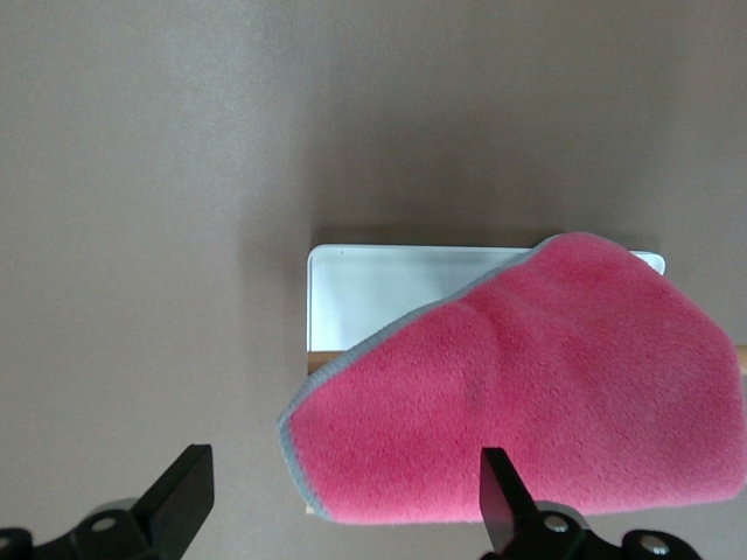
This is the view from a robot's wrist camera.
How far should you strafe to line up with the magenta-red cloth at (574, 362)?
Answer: 95 mm to the right
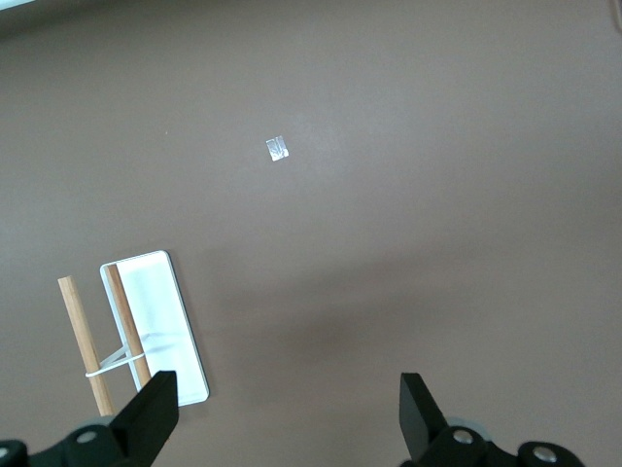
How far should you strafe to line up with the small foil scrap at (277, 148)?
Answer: 42 mm to the left
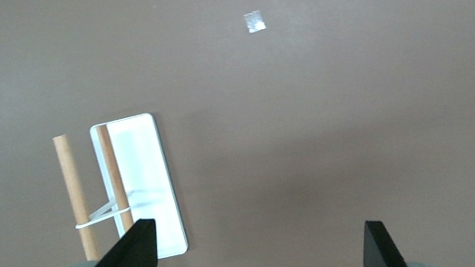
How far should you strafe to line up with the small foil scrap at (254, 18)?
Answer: 37 mm to the left
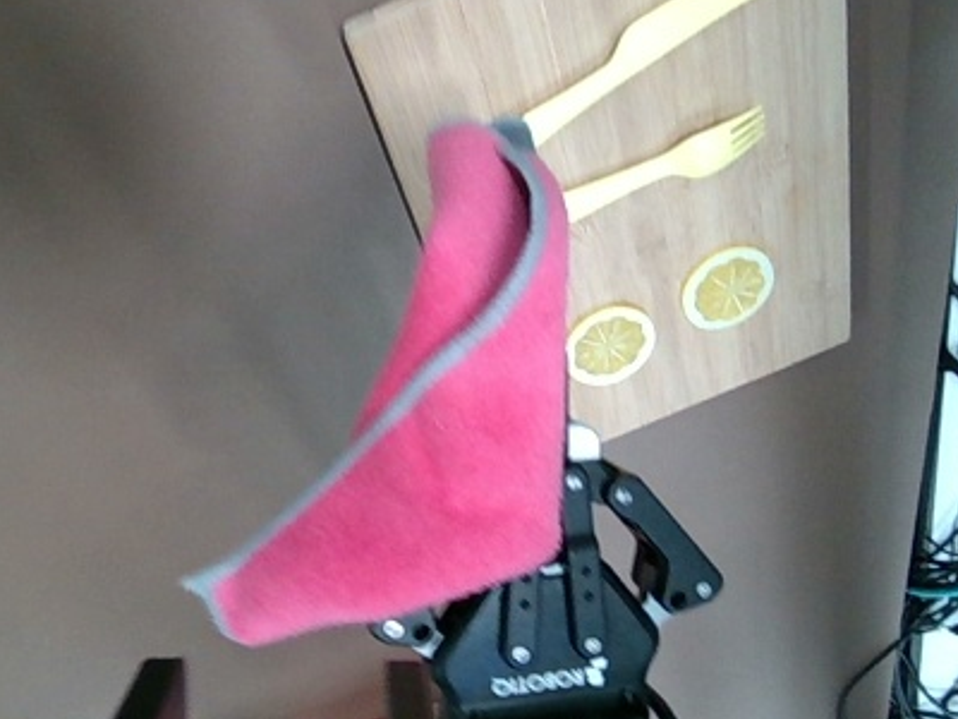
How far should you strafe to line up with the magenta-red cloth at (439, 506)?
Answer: 38 mm to the right
